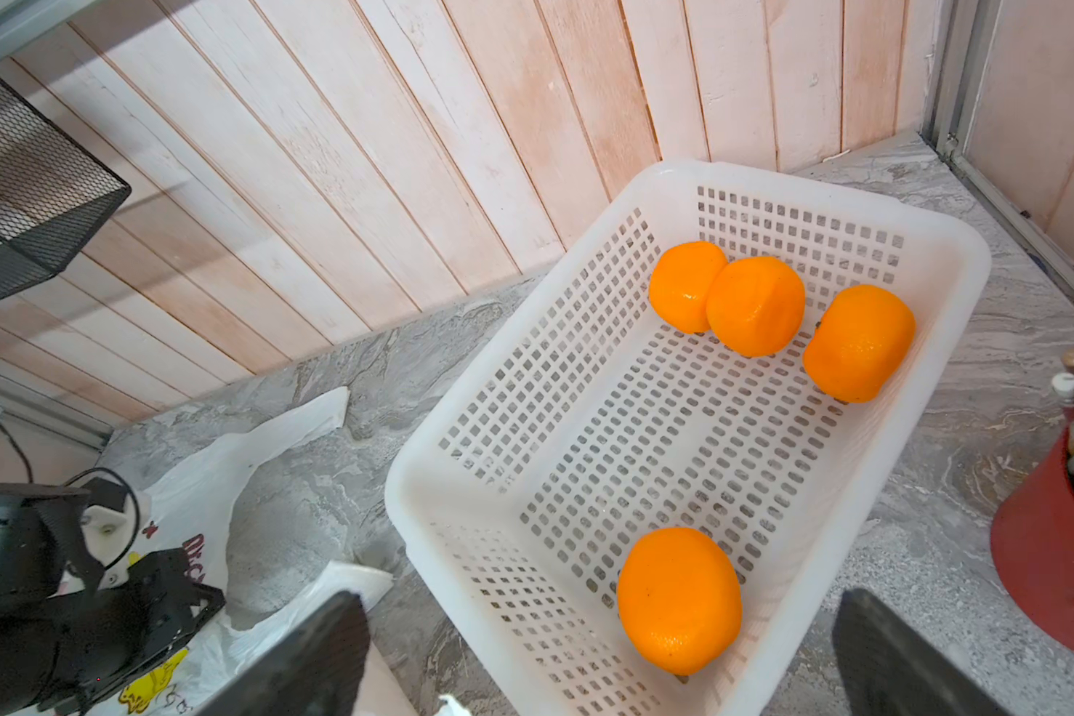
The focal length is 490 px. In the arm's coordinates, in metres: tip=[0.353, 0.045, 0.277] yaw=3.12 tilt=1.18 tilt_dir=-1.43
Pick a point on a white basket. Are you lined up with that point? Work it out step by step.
White basket: at (463, 440)
Where the gripper would land if it went straight down: (737, 702)
Error right in the picture ≈ -0.180 m
Error up in the picture ≈ 0.156 m
Picture right, in the arm's axes = (cos(yaw), sin(yaw)) = (cos(3.12), sin(3.12)) = (-1.000, 0.022)
Picture up, in the arm's axes = (-sin(yaw), cos(yaw)) = (-0.022, -1.000)
Move = error right · picture right + error up · picture up = -0.180 · (-1.000, 0.022) + 0.156 · (-0.022, -1.000) = (0.177, -0.160) m
Target = tip + move = (0.353, 0.045) + (0.177, -0.160) = (0.530, -0.115) m
Distance to move = √(0.177² + (-0.160)²) = 0.239 m
Lined up (within 0.02 m)? 0.239 ≥ 0.02, so no
